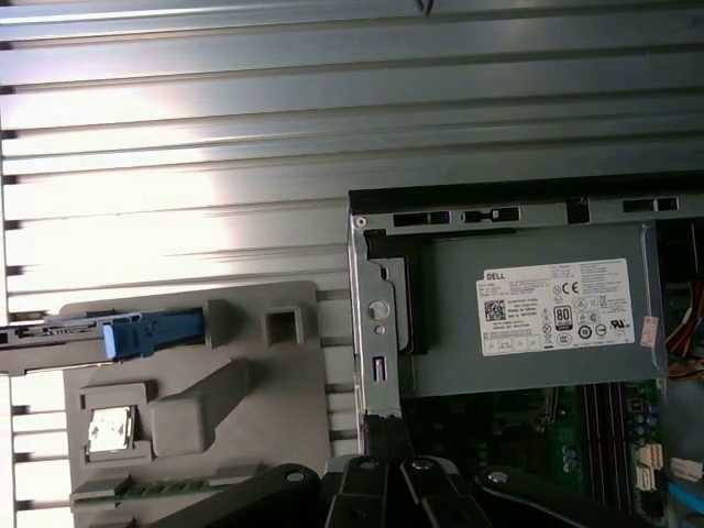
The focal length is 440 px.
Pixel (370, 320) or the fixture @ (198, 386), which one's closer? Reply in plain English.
Depth-wise, of the fixture @ (198, 386) and pixel (370, 320), the nearer is pixel (370, 320).
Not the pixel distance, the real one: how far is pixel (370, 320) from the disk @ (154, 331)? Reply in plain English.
Taking depth into account, pixel (370, 320) and the disk @ (154, 331) are 13.4 cm apart.
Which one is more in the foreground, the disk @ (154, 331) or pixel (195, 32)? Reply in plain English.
In this photo, of the disk @ (154, 331) and pixel (195, 32), the one closer to the camera is the disk @ (154, 331).
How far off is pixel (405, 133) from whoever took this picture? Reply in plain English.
The scene depth at pixel (405, 133) is 38.1 cm.
